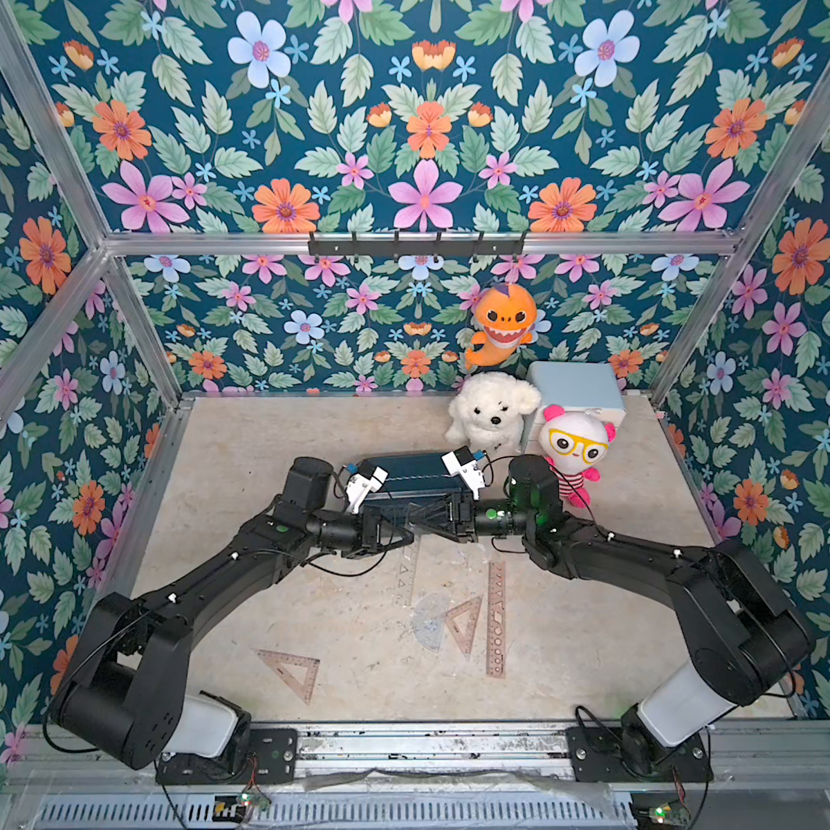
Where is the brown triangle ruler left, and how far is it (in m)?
(276, 660), 0.840 m
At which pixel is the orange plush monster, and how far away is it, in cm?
(506, 314), 98.7 cm
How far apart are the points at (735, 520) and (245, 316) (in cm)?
109.1
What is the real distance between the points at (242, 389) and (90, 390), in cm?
36.5
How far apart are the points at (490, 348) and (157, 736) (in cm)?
87.5
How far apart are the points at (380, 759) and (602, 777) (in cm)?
32.4
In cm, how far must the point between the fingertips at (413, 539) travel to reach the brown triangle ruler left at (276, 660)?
31.3
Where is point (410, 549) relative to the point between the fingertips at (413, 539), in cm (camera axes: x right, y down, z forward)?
-0.5, 1.6, 0.0
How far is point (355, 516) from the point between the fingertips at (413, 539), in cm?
10.6
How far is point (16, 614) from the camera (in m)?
0.772
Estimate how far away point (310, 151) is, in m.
0.839
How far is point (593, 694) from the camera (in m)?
0.812
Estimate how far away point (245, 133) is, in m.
0.817
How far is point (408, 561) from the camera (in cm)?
78.1
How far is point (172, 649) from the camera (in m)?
0.430
